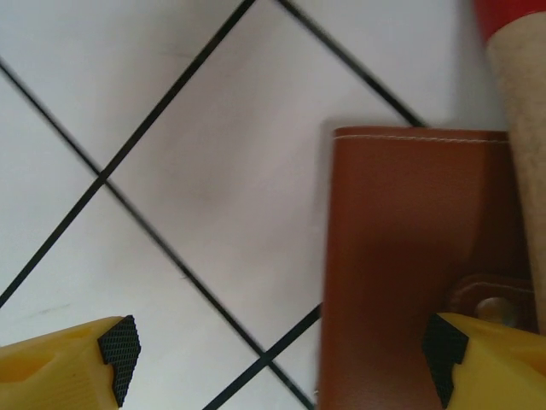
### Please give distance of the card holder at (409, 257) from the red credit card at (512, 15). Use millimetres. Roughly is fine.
I get 77 millimeters.

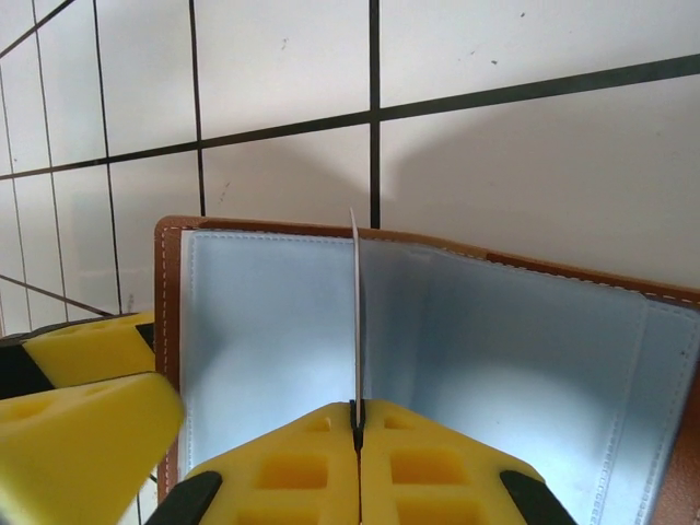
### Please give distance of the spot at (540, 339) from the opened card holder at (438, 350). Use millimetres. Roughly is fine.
I get 27 millimeters.

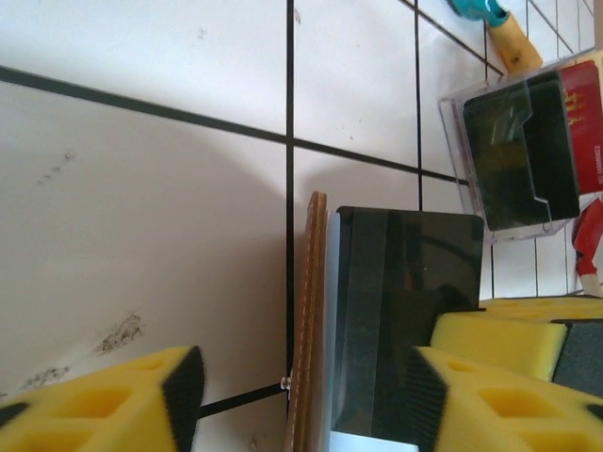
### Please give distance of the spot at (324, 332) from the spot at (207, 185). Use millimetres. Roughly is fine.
I get 73 millimeters.

